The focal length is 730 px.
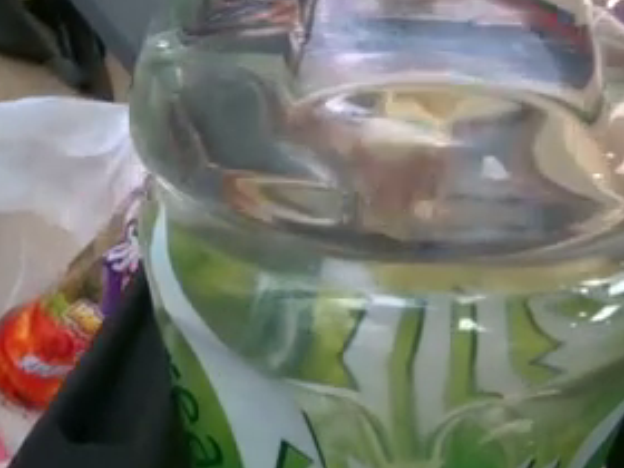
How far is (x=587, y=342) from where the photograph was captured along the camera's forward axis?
0.074 meters

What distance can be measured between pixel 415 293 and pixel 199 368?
0.087 ft

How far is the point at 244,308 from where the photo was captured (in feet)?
0.244

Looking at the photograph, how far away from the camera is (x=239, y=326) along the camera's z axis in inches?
2.95

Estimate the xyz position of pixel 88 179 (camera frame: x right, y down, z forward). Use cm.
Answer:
(-14.8, -3.6, 49.1)

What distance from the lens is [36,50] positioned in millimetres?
773

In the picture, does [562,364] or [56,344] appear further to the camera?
[56,344]

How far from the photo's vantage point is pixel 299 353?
73 mm

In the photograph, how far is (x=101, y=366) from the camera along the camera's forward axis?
90mm

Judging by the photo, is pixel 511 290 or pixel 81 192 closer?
pixel 511 290

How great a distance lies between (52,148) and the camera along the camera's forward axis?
1.530ft

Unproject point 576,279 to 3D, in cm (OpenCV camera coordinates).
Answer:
(2.6, 0.5, 7.2)

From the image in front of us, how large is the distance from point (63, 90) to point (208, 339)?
2.549 ft

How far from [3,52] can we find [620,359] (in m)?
0.759

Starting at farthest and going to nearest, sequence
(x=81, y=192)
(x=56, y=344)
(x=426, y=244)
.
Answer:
(x=81, y=192)
(x=56, y=344)
(x=426, y=244)

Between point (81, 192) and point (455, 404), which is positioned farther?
point (81, 192)

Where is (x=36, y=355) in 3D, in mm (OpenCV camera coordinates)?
(-153, 67, 410)

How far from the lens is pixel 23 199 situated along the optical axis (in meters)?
0.486

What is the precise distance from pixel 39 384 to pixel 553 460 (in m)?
0.386

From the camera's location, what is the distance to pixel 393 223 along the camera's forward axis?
0.070 metres

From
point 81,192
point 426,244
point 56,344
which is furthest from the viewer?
point 81,192

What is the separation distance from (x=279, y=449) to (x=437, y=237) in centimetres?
3.0
